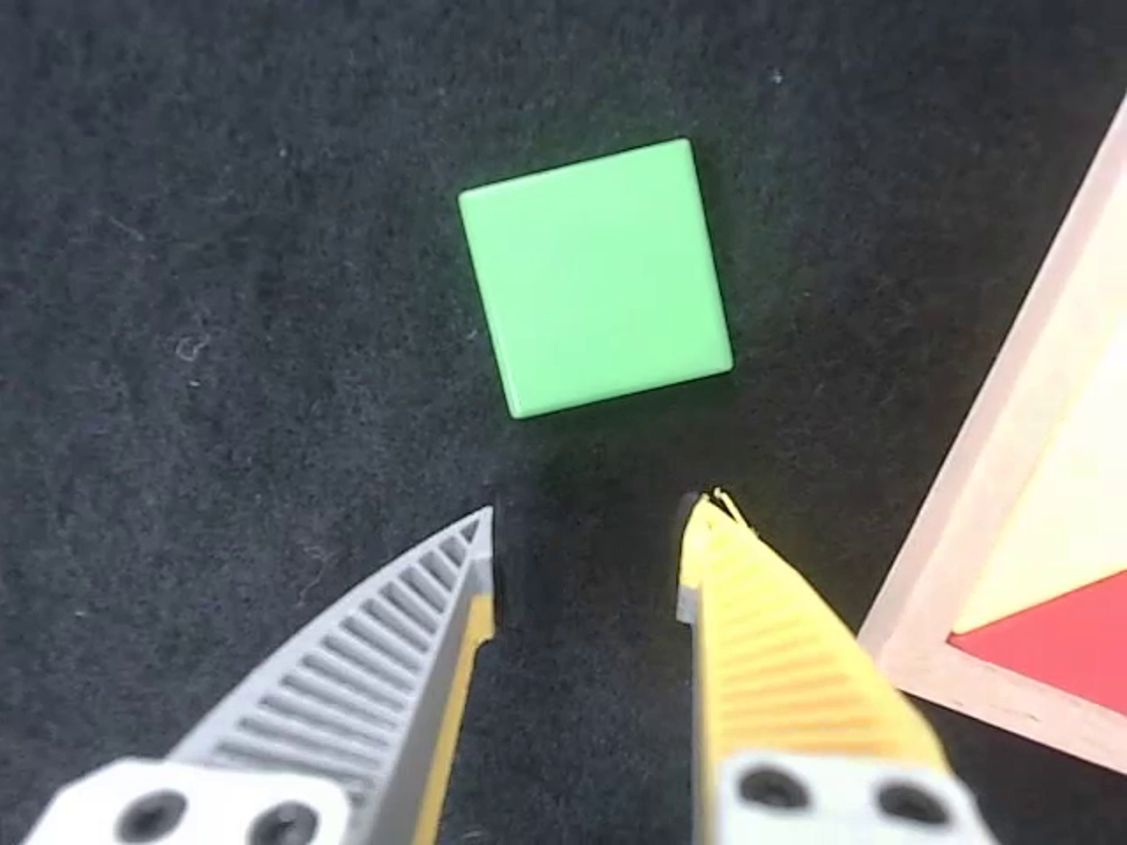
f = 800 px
The breadth of the green square at 596,277 is about 35 millimetres.
The camera is separated from the green square at 596,277 by 119 millimetres.
